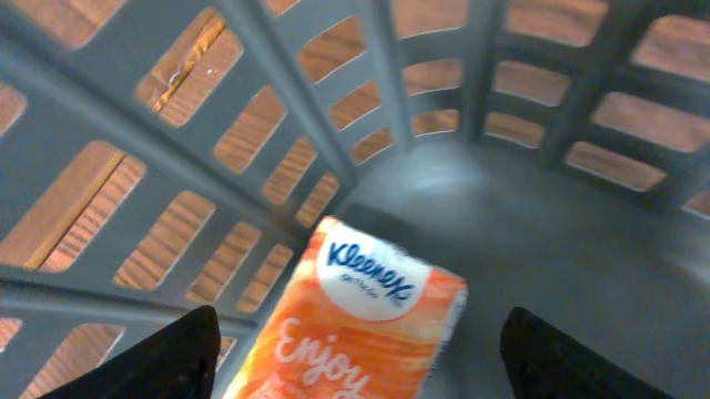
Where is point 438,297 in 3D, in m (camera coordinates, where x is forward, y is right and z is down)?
(0.120, 0.027, 0.032)

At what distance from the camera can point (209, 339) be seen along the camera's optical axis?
0.316 ft

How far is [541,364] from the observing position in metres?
0.076

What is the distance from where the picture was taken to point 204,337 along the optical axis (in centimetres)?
9.4

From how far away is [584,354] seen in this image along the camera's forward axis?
0.223ft

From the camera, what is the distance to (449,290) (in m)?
0.120

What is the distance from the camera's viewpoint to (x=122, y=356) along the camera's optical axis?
6.7cm

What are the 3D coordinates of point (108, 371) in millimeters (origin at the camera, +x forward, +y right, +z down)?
(62, -44, 30)

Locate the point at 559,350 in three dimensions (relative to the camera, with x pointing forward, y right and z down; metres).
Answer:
(0.070, 0.040, 0.030)

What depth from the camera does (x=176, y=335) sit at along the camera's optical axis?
0.079 metres

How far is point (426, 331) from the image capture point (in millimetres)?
117

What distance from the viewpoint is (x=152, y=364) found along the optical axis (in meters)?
0.070
